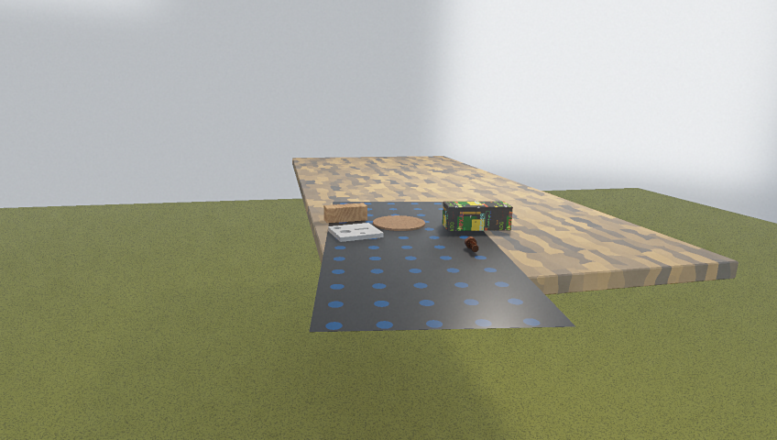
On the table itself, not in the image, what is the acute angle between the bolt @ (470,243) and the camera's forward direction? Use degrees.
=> 4 degrees.
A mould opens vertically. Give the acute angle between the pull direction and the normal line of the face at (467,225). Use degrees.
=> 90 degrees.
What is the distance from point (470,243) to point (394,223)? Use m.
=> 0.194 metres.
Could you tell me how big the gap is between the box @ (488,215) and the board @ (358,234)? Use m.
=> 0.127 metres.
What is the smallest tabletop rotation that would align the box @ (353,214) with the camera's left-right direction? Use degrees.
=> 19 degrees.
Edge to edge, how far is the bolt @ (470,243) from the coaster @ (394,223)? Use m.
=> 0.127 metres.
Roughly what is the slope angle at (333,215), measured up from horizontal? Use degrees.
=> 90 degrees.
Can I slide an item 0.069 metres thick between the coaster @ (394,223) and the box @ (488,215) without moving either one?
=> Nope.
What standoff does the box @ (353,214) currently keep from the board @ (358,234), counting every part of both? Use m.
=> 0.046 metres.
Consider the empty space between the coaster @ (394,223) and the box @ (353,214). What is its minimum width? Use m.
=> 0.015 metres.
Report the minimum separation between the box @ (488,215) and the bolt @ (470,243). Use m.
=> 0.097 metres.
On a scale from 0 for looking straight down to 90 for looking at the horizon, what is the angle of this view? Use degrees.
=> 75 degrees.
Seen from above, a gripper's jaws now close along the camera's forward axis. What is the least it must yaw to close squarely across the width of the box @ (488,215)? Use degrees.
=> 6 degrees.
